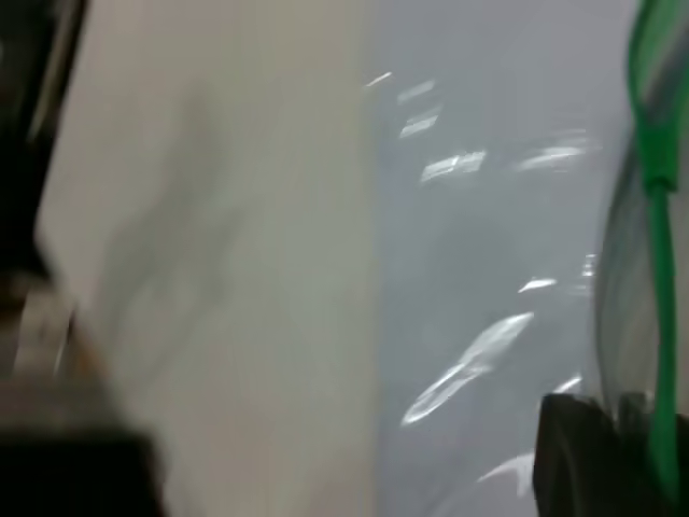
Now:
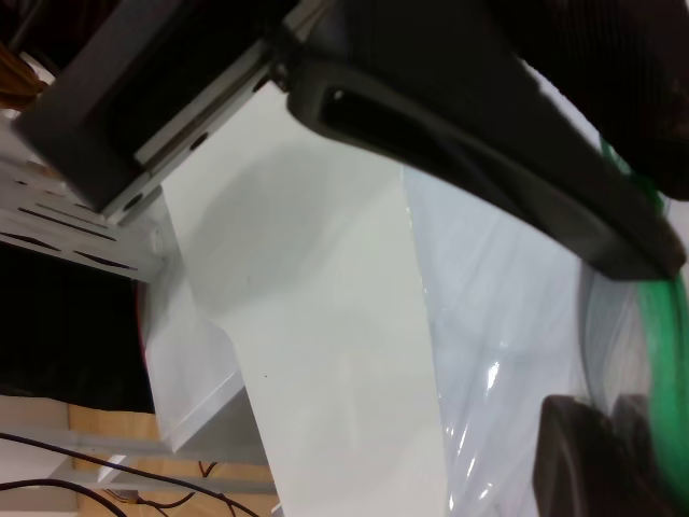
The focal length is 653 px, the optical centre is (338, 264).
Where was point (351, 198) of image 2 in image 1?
[218, 243]
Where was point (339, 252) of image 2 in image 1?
[220, 297]
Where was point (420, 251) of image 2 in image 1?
[277, 263]
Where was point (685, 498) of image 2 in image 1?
on the gripper
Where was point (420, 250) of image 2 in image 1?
[276, 262]
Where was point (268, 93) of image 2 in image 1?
[141, 183]
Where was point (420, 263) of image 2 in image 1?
[279, 274]
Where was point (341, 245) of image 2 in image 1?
[220, 289]
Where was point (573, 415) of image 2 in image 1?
on the gripper
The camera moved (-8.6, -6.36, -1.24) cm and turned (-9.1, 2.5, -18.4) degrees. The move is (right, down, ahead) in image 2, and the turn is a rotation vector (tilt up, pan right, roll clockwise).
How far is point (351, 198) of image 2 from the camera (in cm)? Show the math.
Same point in image 1: (218, 243)
Lens distortion: small
With the camera's turn undone = (218, 243) rotated by (9.1, -2.5, 18.4) degrees = (216, 96)
Parallax in x = 216 - 351 = -135 px
Pixels from centre = 216 - 338 = -122 px
Depth = (focal length × move right - pixels from centre × move ahead) / parallax = (653 × (-8.6) - (-122) × (-1.24)) / (-135) = (-5615.8 - 151.28) / (-135) = -5767.08 / (-135) = 42.7 cm
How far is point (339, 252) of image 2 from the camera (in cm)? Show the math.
Same point in image 1: (220, 297)
Lens distortion: small
With the camera's turn undone = (220, 297) rotated by (9.1, -2.5, 18.4) degrees = (202, 150)
Parallax in x = 202 - 339 = -137 px
Pixels from centre = 202 - 338 = -136 px
Depth = (focal length × move right - pixels from centre × move ahead) / parallax = (653 × (-8.6) - (-136) × (-1.24)) / (-137) = (-5615.8 - 168.64) / (-137) = -5784.44 / (-137) = 42.2 cm
